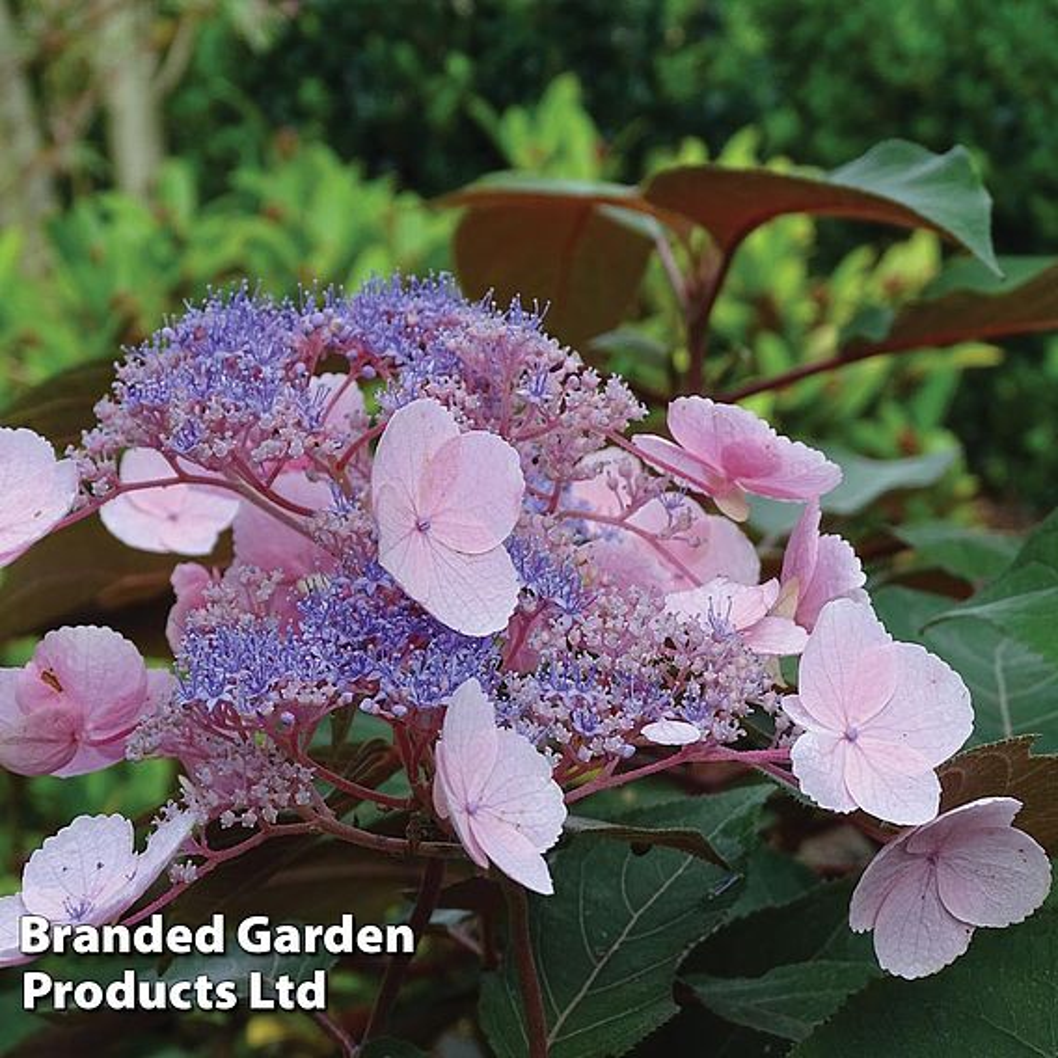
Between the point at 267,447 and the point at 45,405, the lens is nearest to the point at 267,447.
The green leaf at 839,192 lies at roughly 68.3 cm from the camera.
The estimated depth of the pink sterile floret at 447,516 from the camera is 45.2 cm.
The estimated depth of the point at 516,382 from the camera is 48.8 cm.
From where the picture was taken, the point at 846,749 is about 44.5 cm away.
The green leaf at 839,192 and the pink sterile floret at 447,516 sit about 26.7 cm from each other.
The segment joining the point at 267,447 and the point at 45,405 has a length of 21.3 cm.
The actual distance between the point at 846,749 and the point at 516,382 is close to 9.9 cm.
